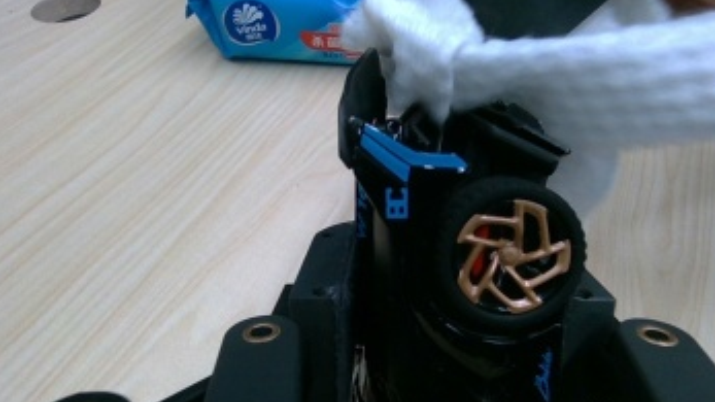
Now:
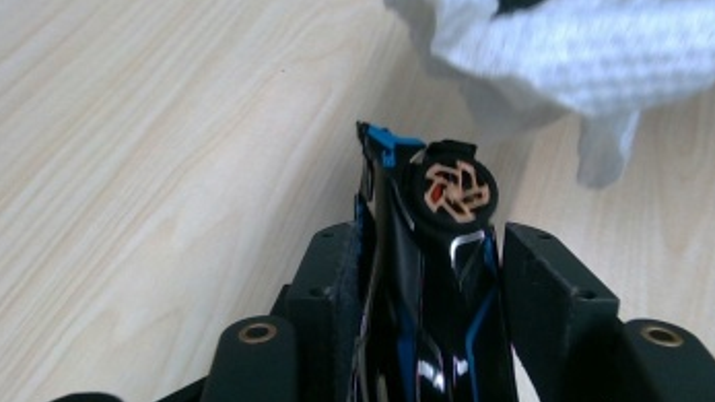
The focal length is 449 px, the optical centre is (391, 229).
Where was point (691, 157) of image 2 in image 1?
[668, 253]
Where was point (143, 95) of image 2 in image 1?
[178, 207]
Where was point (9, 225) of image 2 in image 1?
[54, 319]
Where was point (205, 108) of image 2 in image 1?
[229, 217]
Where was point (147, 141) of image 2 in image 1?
[178, 245]
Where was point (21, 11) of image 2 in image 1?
[91, 143]
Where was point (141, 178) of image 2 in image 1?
[169, 277]
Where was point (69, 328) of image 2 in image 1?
out of view
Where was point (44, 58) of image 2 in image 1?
[102, 179]
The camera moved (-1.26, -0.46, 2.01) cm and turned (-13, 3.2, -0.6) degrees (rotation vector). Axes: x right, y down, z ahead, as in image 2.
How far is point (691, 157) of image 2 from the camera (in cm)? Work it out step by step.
Same point in image 1: (668, 253)
Lens distortion: small
Without the rotation = (668, 253) rotated by (13, -3.2, 0.6) degrees = (638, 154)
Parallax in x = 638 - 691 = -53 px
Pixels from centre = 638 - 391 = 247 px
Depth = (focal length × move right - pixels from centre × move ahead) / parallax = (449 × (-1.26) - 247 × 2.01) / (-53) = (-565.74 - 496.47) / (-53) = -1062.21 / (-53) = 20.0 cm
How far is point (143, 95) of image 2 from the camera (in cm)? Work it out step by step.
Same point in image 1: (178, 207)
Lens distortion: small
Without the rotation = (178, 207) rotated by (13, -3.2, 0.6) degrees = (138, 97)
Parallax in x = 138 - 143 = -5 px, too small to triangulate
Estimated depth ≈ 19.4 cm
